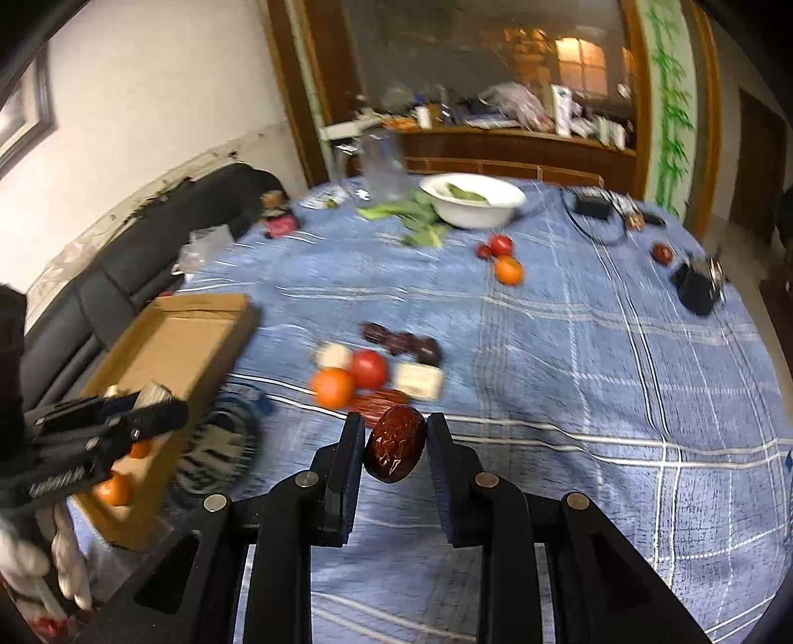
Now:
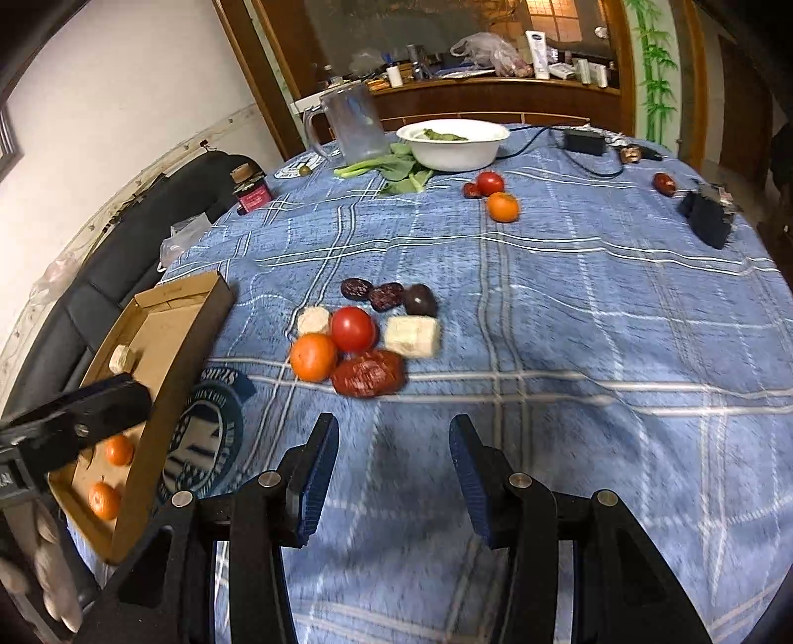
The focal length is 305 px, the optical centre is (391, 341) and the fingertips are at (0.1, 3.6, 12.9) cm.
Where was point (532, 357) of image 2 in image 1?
[515, 409]
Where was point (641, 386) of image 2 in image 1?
[605, 439]
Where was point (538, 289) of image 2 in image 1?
[528, 351]
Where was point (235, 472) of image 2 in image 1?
[254, 478]
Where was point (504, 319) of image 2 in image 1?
[497, 375]
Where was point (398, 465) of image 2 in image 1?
[397, 484]
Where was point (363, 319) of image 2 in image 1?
[378, 361]
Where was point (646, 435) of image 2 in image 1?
[604, 480]
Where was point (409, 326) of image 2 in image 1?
[417, 373]
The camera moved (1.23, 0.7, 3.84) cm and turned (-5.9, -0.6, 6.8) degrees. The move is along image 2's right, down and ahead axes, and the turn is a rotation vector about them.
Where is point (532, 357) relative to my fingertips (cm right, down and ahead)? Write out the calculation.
Match in image 1: (515, 409)
Lens distortion: too large to triangulate
Depth by eye ≈ 16.4 cm
Right of the camera ≈ 8.2 cm
Down from the camera ≈ 1.0 cm
Offset = (right, down, depth) - fingertips = (8.2, 1.0, 16.4) - (0.1, 3.6, 12.9) = (8.1, -2.6, 3.5) cm
Between the fingers? no
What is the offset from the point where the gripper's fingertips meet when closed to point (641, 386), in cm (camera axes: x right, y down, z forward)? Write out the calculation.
Match in image 1: (605, 439)
Lens distortion: too large to triangulate
Depth by eye ≈ 13.1 cm
Right of the camera ≈ 14.5 cm
Down from the camera ≈ 2.6 cm
Offset = (right, down, depth) - fingertips = (14.5, 2.6, 13.1) - (0.1, 3.6, 12.9) = (14.4, -1.0, 0.2) cm
Between the fingers? no
